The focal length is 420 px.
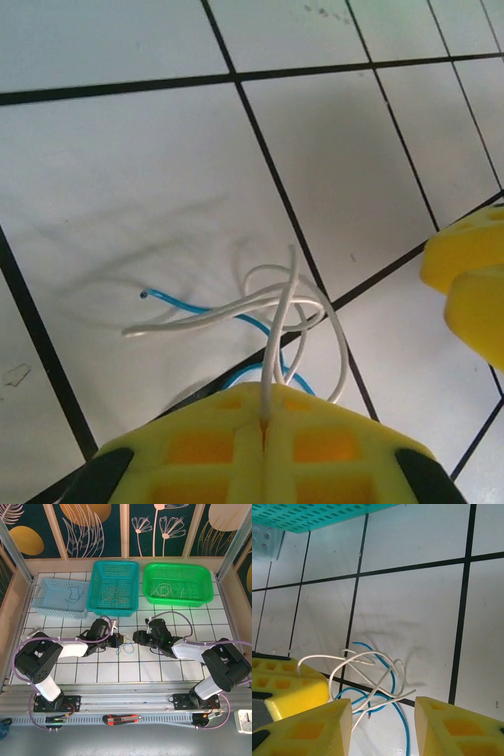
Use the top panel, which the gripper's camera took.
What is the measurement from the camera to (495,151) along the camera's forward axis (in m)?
0.298

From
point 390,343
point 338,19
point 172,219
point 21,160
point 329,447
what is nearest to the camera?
point 329,447

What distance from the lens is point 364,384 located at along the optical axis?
0.170 m

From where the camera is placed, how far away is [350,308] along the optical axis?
0.175 meters

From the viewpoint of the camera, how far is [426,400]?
19.2 cm

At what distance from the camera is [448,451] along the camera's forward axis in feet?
0.636

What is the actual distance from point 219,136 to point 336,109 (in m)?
0.073

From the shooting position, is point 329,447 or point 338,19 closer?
point 329,447

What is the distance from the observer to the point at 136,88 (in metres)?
0.137

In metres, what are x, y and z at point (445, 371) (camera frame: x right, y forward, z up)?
(0.096, 0.205, -0.059)

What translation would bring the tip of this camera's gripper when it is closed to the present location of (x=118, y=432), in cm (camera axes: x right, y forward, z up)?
(-3.8, 1.8, -1.4)

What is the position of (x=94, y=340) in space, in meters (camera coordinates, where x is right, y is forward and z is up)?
(-0.043, 0.113, -0.024)

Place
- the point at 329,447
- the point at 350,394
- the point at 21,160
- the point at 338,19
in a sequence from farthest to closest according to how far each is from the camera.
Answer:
the point at 338,19 > the point at 350,394 > the point at 21,160 > the point at 329,447

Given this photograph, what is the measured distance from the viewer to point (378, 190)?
8.02 inches

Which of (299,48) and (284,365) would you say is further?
(299,48)

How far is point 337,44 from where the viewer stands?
0.210 meters

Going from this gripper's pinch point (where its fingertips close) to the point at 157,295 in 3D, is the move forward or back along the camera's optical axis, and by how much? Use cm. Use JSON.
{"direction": "forward", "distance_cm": 3.3}

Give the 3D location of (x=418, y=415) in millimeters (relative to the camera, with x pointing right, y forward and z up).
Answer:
(75, 186, -74)

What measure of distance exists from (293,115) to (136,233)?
9.2cm

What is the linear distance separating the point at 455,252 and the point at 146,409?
10.4cm

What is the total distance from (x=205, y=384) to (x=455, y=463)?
0.464 ft

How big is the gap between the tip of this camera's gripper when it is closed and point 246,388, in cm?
0.9

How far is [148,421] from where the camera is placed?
117mm

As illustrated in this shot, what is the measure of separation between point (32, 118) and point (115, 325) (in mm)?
63

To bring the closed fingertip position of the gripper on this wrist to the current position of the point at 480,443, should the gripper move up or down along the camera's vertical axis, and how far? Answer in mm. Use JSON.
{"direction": "down", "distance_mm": 63}

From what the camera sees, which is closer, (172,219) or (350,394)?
(172,219)

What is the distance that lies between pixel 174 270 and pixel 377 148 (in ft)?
0.436
